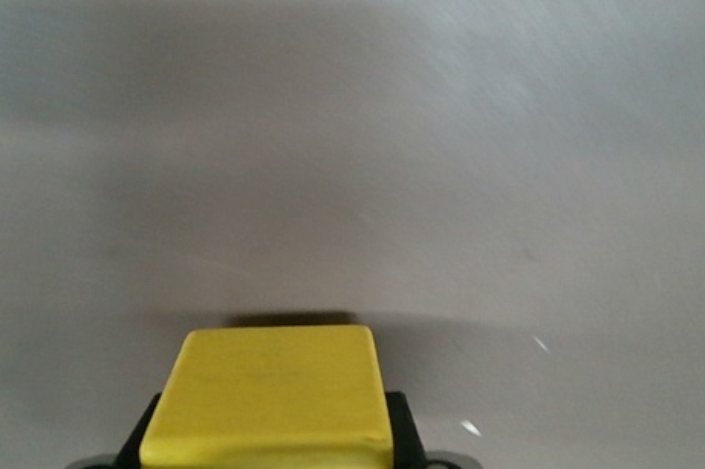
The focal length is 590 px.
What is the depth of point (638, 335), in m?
0.169
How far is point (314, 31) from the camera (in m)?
0.146
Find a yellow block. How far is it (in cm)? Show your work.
Position in the image: (265, 451)
Endpoints: (141, 447), (392, 447)
Size in pixels = 392 - 141 = 251 px
Actual size: about 4.8 cm
Distance from the camera = focal length * actual size / size in pixels = 590 * 4.8 / 251 = 11.3 cm
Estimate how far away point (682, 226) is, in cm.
16.0
